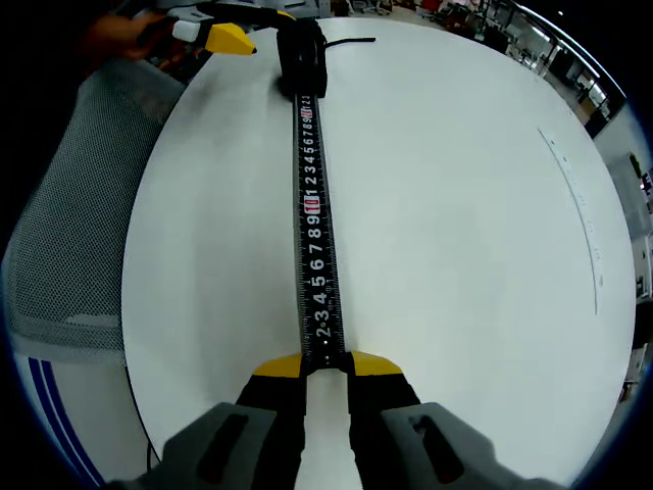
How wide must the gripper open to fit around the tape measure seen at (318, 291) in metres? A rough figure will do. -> 0.02
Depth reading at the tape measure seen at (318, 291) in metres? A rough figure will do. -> 0.12
